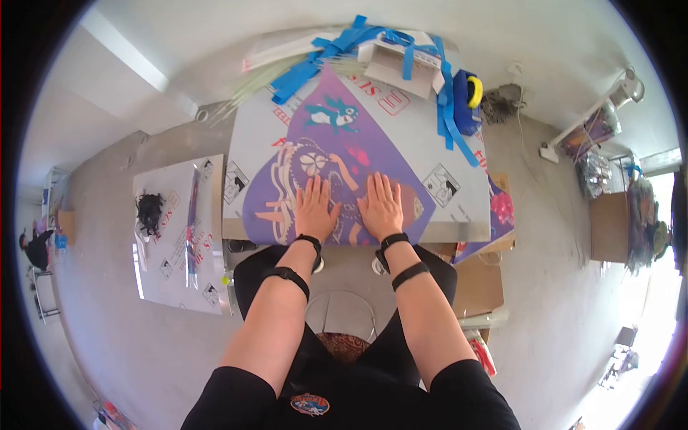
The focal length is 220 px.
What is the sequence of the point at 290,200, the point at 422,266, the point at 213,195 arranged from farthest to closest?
the point at 213,195
the point at 290,200
the point at 422,266

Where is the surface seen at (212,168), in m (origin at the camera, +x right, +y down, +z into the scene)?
(-0.665, -0.246, 0.878)

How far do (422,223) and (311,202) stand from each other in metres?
0.294

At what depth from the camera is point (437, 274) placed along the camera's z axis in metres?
0.512

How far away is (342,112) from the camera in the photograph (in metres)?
0.576

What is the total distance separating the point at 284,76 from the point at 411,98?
1.338ft

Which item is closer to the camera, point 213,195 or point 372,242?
point 372,242

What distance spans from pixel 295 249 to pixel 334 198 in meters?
0.187

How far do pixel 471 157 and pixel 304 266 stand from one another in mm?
560

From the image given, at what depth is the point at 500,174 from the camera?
91.0 centimetres

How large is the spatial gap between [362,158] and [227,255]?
2.680 ft

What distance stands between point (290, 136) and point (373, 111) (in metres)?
0.246

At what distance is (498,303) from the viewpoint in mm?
923

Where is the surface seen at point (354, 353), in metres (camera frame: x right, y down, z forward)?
(0.009, 0.392, 0.563)

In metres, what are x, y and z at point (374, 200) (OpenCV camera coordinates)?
(0.055, -0.049, 0.542)

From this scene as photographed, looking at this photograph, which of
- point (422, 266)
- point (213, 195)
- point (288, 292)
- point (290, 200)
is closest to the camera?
point (288, 292)

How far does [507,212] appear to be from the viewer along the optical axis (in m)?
0.889

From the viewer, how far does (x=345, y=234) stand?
557 mm

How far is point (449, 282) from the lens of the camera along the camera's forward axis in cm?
51.2

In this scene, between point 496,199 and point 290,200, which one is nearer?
point 290,200

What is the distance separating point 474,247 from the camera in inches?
33.95

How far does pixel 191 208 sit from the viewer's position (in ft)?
2.838
